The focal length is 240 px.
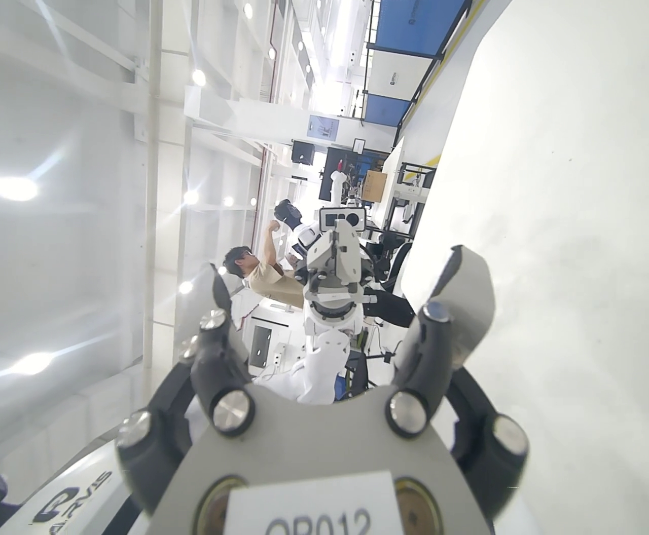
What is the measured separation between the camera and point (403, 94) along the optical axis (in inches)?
152.16

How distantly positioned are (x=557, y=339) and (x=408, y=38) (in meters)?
3.956

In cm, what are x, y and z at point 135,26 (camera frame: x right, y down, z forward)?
(-246.0, -286.6, 282.8)

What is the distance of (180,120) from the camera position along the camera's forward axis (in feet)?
10.364

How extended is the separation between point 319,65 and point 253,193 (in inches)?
125.68

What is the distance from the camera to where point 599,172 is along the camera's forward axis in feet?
0.603

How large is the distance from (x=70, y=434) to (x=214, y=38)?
19.854 ft

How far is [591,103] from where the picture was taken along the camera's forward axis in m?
0.202

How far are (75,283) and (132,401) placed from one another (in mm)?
2126

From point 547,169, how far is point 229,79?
5.162 metres

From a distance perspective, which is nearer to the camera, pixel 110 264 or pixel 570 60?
pixel 570 60

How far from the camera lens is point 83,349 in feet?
9.695

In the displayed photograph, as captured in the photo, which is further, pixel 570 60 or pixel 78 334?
pixel 78 334

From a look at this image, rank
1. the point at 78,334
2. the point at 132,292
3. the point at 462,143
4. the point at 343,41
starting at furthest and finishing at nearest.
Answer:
the point at 343,41
the point at 132,292
the point at 78,334
the point at 462,143

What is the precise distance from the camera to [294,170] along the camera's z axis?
5080 mm

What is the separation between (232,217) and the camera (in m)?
4.855

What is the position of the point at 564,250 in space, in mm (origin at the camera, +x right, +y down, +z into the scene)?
(203, -3, 198)

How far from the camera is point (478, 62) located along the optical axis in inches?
18.41

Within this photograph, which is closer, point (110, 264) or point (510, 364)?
point (510, 364)

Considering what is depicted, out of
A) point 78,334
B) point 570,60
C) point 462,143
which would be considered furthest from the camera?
point 78,334

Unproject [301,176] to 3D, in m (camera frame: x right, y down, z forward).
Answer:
(-0.598, -1.738, 5.077)

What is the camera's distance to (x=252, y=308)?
5196mm

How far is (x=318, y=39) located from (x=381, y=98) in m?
2.291
